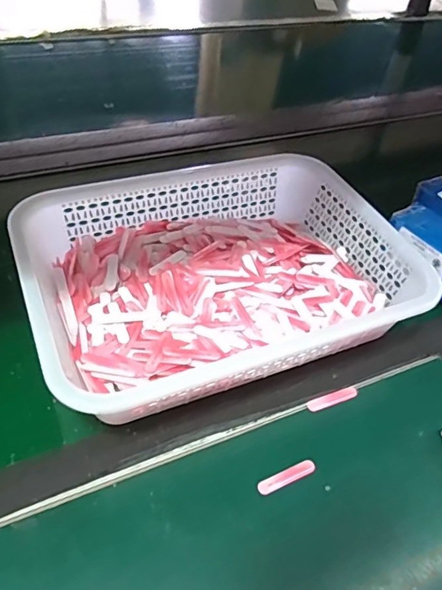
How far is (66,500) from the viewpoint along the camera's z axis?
1.183 feet

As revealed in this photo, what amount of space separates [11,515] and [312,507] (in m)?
0.222

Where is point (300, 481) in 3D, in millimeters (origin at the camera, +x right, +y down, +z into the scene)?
(64, 148, 386)

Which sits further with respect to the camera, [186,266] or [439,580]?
[186,266]

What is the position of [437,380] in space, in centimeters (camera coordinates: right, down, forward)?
(21.2, 8.3, 47.5)

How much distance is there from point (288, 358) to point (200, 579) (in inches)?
7.33

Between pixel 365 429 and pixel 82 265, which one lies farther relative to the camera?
pixel 82 265

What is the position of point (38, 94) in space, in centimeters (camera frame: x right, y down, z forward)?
(-30.9, -34.0, 82.7)

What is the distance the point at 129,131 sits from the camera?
75.2cm

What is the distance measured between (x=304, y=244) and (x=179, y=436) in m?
0.265

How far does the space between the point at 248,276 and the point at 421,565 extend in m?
0.291

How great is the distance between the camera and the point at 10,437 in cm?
39.5

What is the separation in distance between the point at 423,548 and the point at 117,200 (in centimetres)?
42.2

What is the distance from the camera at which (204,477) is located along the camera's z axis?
37.9 cm

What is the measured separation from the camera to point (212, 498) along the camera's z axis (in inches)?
14.53

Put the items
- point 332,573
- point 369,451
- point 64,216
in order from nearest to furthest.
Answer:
point 332,573
point 369,451
point 64,216

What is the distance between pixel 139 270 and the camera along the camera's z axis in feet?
1.654

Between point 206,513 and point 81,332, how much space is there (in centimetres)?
19.4

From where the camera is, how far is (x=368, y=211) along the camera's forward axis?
52.2 centimetres

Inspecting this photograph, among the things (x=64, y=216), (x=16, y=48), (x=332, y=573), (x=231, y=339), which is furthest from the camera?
(x=16, y=48)

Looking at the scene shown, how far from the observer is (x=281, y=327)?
0.474 meters

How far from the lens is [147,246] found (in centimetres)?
52.8
